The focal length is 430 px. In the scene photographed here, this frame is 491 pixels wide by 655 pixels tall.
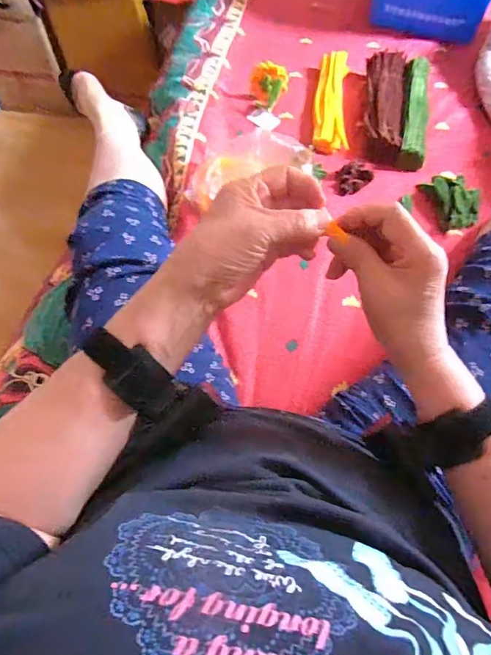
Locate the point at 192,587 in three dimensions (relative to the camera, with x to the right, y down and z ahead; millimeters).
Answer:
(-22, 109, 174)

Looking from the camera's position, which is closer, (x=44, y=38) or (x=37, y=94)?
(x=44, y=38)

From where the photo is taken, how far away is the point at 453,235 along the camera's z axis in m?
0.707

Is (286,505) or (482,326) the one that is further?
(482,326)

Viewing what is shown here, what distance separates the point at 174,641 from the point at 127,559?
40 millimetres

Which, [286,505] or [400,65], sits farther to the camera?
[400,65]

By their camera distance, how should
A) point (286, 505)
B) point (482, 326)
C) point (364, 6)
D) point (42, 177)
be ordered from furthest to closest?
point (42, 177)
point (364, 6)
point (482, 326)
point (286, 505)

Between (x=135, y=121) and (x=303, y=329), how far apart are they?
570mm

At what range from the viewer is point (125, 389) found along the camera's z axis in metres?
0.301

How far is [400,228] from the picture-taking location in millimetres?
294

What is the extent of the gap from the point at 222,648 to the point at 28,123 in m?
2.260

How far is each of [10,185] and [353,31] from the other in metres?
1.735

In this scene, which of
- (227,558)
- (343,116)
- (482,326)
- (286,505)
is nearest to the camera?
(227,558)

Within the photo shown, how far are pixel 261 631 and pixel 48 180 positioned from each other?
2.332m

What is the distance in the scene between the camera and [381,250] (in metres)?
0.303

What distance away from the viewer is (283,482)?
0.946 ft

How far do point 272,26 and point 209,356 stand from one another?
36.46 inches

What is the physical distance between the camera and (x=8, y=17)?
1.448 metres

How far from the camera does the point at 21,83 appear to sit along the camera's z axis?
1.819 metres

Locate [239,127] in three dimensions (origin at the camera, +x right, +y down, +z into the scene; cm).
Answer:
(-1.0, -39.8, 87.3)

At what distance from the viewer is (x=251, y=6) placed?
3.533 feet

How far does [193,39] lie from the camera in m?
0.984

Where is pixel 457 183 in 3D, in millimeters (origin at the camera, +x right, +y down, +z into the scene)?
(366, -246, 735)
